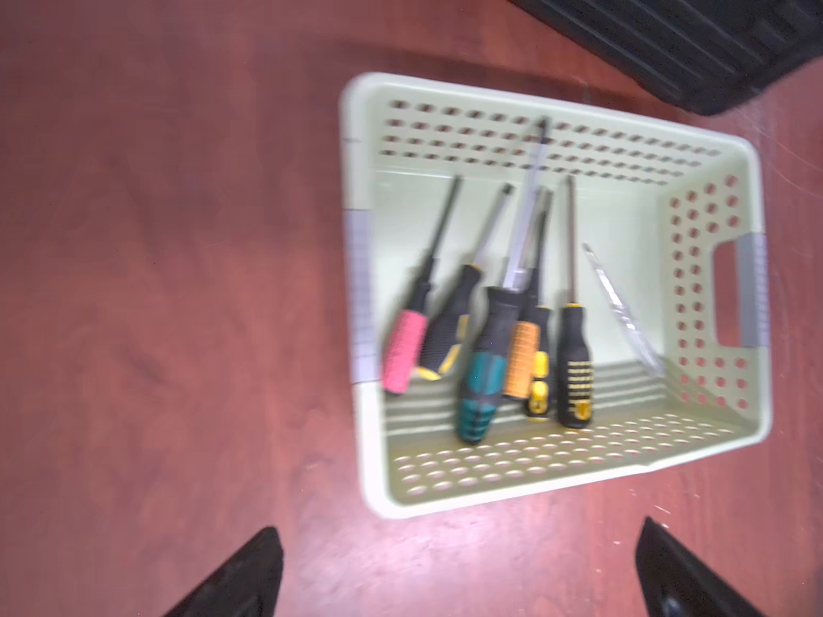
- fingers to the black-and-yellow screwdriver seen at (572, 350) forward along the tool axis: 184 mm
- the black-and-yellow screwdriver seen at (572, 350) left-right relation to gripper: right
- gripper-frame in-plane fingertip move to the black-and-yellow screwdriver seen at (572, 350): 86 mm right, 56 mm down
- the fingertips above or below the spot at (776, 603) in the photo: above
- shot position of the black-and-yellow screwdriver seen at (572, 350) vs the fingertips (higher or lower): higher
